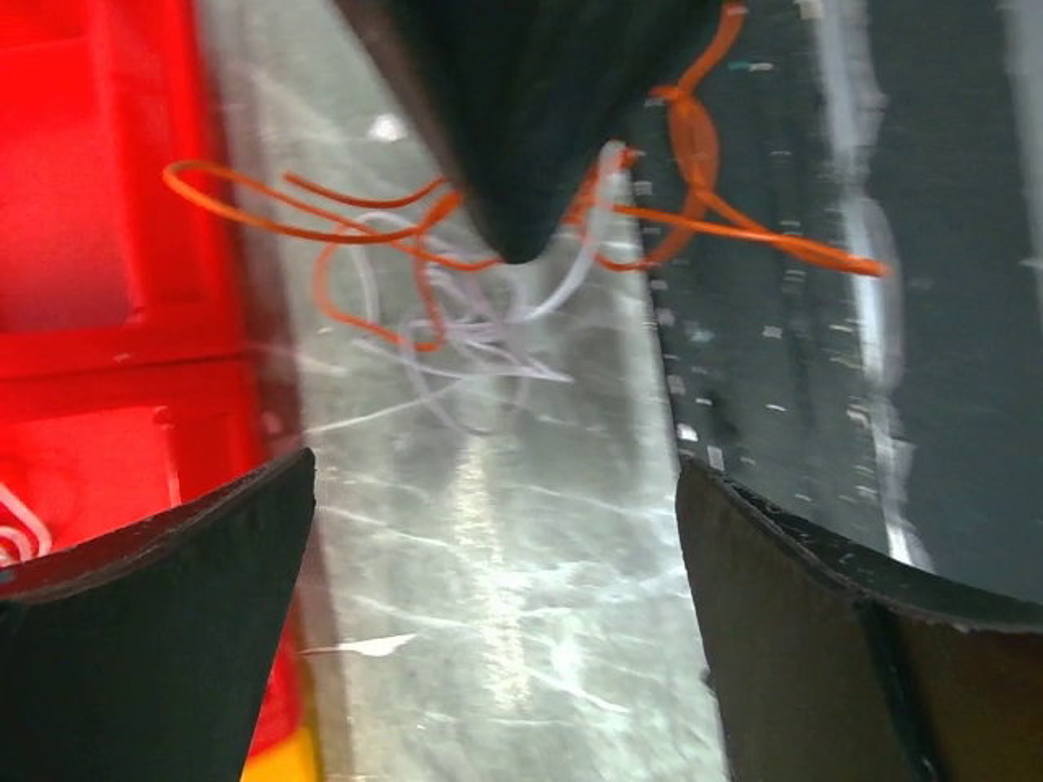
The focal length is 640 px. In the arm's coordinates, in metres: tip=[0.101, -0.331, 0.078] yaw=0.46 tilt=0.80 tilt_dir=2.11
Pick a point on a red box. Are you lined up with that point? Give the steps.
Red box: at (88, 219)
Where the gripper would land if lowered vertically: (519, 432)
Gap right in the picture ≈ -0.148 m
Gap up in the picture ≈ 0.070 m
Picture right, in the arm's axes = (cos(yaw), sin(yaw)) = (cos(0.46), sin(0.46)) = (0.896, 0.444)
Picture up, in the arm's axes = (-sin(yaw), cos(yaw)) = (-0.444, 0.896)
Move = gap right × picture right + gap up × picture up = -0.148 × (0.896, 0.444) + 0.070 × (-0.444, 0.896) = (-0.164, -0.003) m
Goal = tip + move = (0.101, -0.331) + (-0.164, -0.003) = (-0.063, -0.334) m
Length of the move = √((-0.164)² + (-0.003)²) = 0.164 m
Lined up (within 0.02 m)? 0.164 ≥ 0.02, so no
